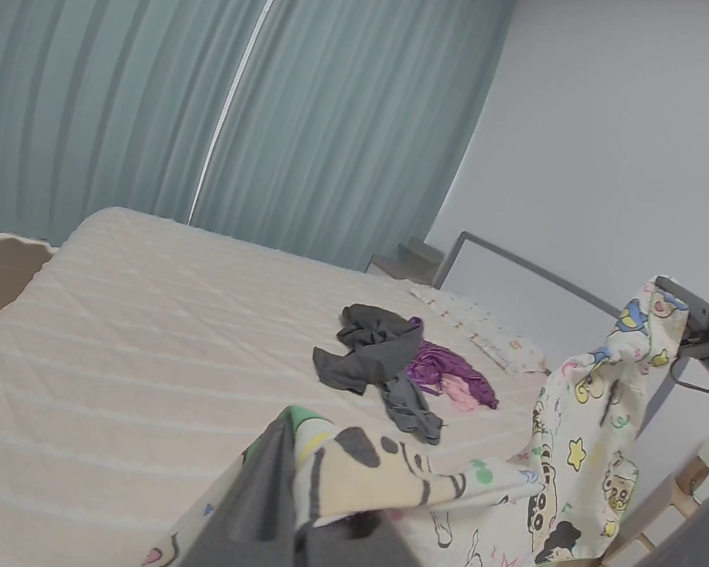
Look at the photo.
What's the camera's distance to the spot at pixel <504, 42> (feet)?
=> 6 feet
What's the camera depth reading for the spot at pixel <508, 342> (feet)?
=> 4 feet
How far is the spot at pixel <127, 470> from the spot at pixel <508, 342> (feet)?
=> 5 feet
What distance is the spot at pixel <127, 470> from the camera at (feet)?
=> 1 foot
